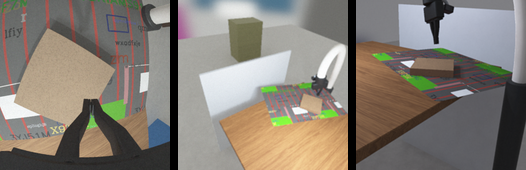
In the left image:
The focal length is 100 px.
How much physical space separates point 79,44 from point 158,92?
6.986ft

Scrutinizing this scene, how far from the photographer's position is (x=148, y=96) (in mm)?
1648

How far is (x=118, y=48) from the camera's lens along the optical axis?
0.783 ft

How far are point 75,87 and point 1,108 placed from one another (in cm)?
19.8

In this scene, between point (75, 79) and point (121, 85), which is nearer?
point (75, 79)

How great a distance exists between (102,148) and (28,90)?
0.32 metres

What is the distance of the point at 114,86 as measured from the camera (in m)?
0.26

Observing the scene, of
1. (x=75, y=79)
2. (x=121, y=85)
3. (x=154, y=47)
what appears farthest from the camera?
(x=154, y=47)

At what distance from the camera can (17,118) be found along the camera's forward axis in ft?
0.70

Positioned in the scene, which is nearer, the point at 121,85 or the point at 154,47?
the point at 121,85

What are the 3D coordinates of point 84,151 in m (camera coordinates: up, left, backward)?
(-0.229, 0.001, -0.305)

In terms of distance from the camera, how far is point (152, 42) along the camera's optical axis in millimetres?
1375

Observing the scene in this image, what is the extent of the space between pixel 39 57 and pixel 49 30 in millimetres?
53

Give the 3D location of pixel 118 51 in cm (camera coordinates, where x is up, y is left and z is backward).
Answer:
(8.2, -8.4, -24.1)

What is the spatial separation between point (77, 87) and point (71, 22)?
14.0cm

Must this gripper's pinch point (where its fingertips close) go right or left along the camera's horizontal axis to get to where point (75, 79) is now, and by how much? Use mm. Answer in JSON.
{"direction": "left", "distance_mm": 25}

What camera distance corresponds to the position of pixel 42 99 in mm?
193

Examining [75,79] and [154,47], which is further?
[154,47]

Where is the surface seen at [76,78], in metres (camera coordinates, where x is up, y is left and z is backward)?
(0.012, 0.016, -0.201)

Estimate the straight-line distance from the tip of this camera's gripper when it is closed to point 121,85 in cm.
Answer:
16.9

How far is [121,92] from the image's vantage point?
0.28 metres

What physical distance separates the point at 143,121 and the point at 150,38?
1.58 metres

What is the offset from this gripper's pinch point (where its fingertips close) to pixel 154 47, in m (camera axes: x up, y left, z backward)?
(0.659, -1.189, -1.287)

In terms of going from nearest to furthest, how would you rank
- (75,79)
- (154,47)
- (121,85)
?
(75,79), (121,85), (154,47)

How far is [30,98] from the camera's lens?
0.610 feet

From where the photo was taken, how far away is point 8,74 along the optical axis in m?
0.18
